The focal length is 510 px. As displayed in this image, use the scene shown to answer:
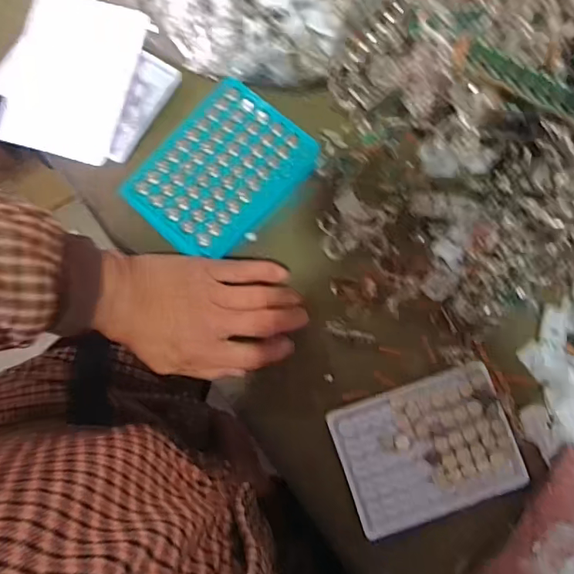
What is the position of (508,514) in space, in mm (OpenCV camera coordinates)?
(165, 170, 379)

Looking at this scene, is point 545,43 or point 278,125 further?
point 278,125

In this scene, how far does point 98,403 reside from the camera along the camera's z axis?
1.534 ft

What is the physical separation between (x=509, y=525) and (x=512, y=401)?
0.09 m

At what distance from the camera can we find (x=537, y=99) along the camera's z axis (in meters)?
0.29

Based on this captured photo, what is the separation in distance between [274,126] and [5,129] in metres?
0.22

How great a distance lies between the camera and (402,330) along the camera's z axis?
0.40 meters

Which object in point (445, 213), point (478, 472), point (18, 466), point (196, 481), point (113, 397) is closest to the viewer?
point (18, 466)

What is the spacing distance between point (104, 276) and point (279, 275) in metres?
0.13

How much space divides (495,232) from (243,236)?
19.0 centimetres

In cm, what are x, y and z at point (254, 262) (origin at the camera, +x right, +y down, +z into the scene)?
(-2.4, -1.9, 38.8)

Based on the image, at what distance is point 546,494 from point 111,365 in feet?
1.26

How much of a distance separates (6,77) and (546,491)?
21.24 inches

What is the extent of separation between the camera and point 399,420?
38.6 centimetres

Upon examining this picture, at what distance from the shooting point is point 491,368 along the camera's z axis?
0.40 m

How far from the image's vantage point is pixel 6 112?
0.42 metres

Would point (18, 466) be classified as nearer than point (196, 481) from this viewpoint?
Yes

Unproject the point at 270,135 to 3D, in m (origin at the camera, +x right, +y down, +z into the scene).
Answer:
(-0.013, -0.120, 0.403)

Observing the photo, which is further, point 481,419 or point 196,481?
point 481,419

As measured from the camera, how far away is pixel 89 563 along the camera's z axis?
195 mm

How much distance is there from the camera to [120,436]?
0.32 m

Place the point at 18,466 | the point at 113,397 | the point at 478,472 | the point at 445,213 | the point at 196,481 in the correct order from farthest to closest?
the point at 113,397 → the point at 445,213 → the point at 478,472 → the point at 196,481 → the point at 18,466

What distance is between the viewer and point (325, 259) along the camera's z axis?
0.41 m
